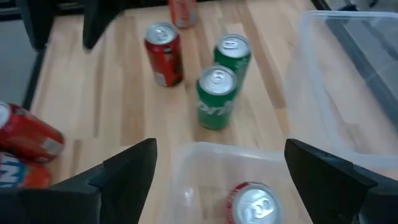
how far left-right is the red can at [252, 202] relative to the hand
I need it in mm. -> 43 right
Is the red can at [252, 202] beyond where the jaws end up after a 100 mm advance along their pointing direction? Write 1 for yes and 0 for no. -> 0
